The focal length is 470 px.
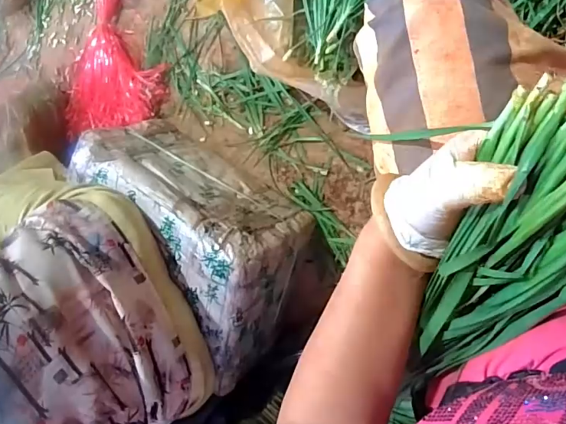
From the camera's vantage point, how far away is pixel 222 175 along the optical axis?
0.915 m

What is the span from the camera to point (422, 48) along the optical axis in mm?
331

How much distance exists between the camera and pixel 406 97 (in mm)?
351

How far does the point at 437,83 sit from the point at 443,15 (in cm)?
5.6

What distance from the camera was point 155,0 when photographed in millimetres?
1000

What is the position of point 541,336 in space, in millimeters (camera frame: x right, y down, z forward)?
(162, 86, 266)

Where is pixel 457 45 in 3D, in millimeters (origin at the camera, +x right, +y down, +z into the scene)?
(127, -127, 321)

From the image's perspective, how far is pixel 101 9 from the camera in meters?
1.055

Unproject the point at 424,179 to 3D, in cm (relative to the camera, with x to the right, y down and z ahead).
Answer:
(8.6, -2.0, 27.7)

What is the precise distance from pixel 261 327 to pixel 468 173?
67.4 centimetres

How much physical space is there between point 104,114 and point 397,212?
981 mm

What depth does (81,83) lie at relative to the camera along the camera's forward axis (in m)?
1.120

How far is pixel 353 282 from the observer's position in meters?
0.328

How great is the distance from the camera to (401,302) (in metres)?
0.326

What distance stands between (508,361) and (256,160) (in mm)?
731

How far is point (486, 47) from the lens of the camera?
12.56 inches

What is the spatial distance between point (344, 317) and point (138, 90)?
884 millimetres
